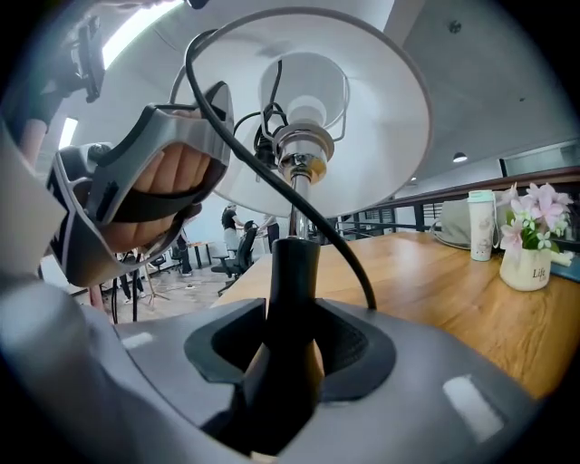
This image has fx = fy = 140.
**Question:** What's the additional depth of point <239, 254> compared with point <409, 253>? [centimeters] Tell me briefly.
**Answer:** 141 cm.

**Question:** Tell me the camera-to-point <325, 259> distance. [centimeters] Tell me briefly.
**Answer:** Roughly 55 cm.

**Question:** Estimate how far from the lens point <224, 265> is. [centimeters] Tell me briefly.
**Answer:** Looks like 169 cm.

